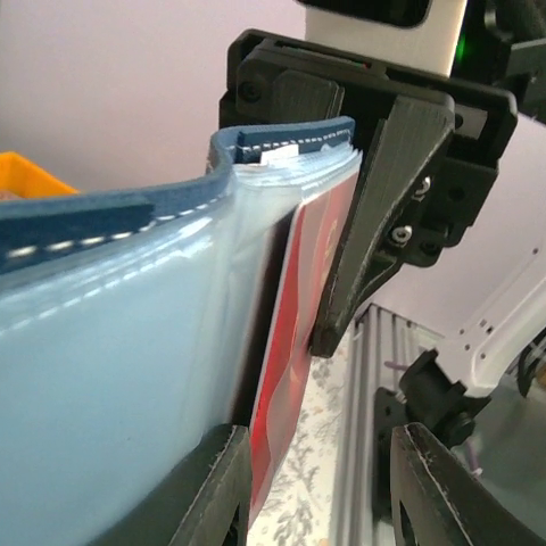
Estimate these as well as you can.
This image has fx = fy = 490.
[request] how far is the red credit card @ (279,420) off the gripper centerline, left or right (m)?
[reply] Left 0.010 metres
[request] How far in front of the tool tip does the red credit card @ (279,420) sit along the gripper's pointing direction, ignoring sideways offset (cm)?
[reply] 2.0 centimetres
